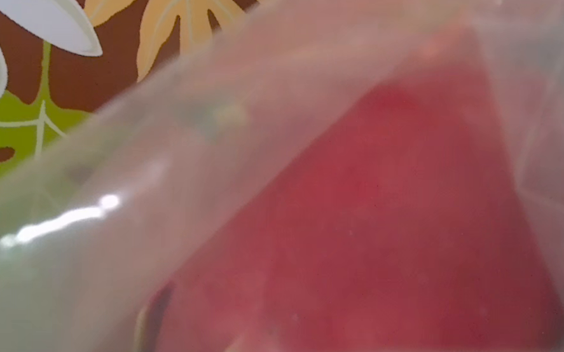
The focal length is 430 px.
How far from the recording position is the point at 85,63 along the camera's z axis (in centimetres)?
30.6

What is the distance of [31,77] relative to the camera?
0.959ft

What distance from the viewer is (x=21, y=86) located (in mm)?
291

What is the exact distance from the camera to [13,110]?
0.290 meters

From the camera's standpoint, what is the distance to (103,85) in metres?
0.314
